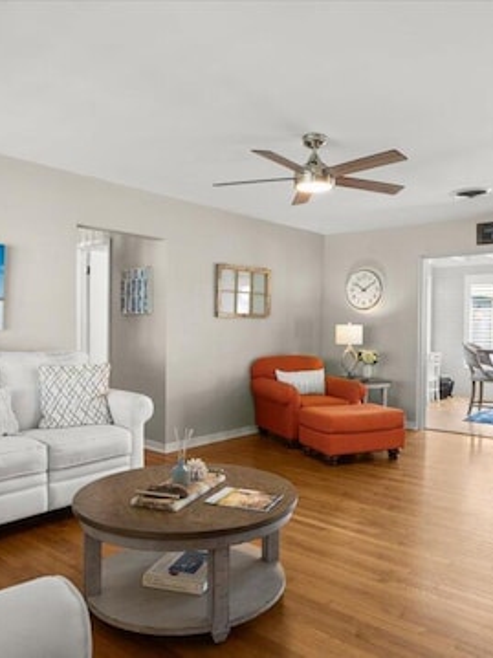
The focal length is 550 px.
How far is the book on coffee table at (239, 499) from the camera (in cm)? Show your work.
Edges: (211, 495), (279, 503)
True size ≈ 28.7 cm
Size in the image = √((279 - 211)² + (503 - 495)²) = 68 px
Distance = focal length · true size / size in the image = 550 · 28.7 / 68 = 232.1 cm
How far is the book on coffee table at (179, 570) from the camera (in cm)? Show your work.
Edges: (142, 576), (208, 575)
True size ≈ 28.0 cm
Size in the image = √((208 - 142)² + (576 - 575)²) = 66 px
Distance = focal length · true size / size in the image = 550 · 28.0 / 66 = 233.3 cm
